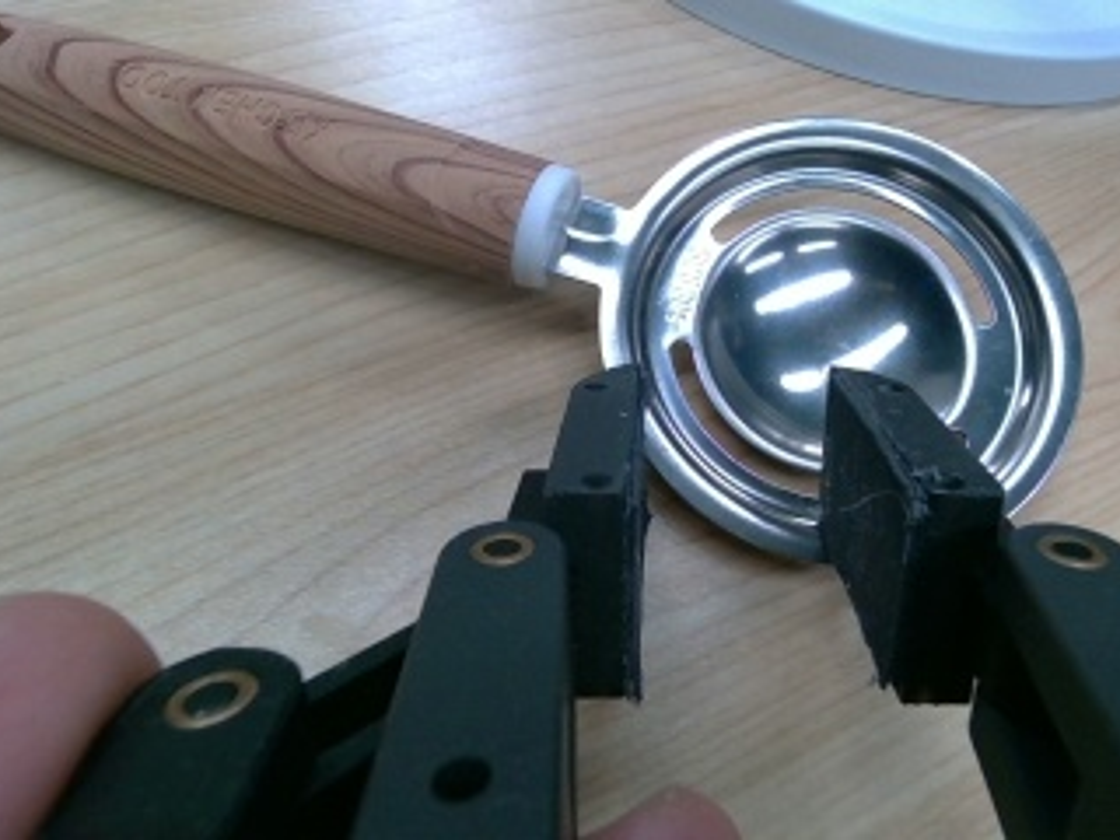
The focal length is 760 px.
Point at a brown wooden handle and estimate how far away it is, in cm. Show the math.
Pixel: (271, 148)
Edge pixels: (202, 196), (237, 75)
Apparent size = √((237 - 202)² + (196 - 75)²) = 126 px
Real size ≈ 2.0 cm
Distance from the camera = focal length · real size / apparent size = 760 · 2.0 / 126 = 12.1 cm
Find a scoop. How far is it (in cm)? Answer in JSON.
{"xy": [824, 246], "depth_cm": 11.3}
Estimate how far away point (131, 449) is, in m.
0.104
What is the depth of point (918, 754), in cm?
9.8
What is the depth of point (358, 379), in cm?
11.5
